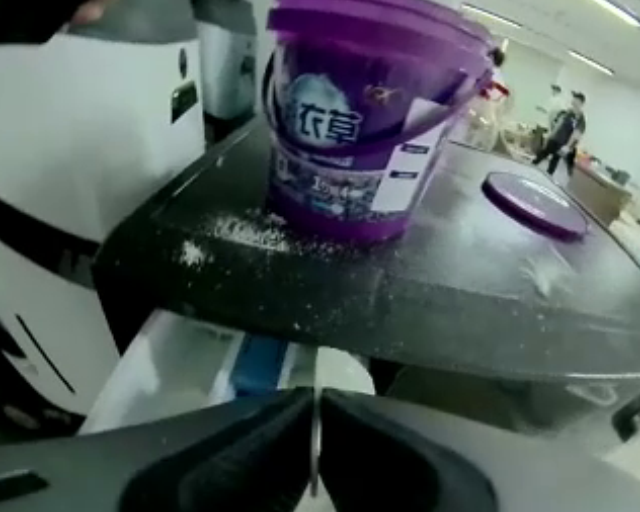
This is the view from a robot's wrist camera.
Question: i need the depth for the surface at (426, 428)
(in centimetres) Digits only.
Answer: 7.8

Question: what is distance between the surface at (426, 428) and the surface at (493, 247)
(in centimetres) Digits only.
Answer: 23.3

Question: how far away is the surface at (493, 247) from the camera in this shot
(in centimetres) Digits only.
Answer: 26.2

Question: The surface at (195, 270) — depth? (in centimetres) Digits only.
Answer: 17.8

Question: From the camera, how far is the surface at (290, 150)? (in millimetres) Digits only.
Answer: 204

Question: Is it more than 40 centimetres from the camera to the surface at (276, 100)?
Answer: nope

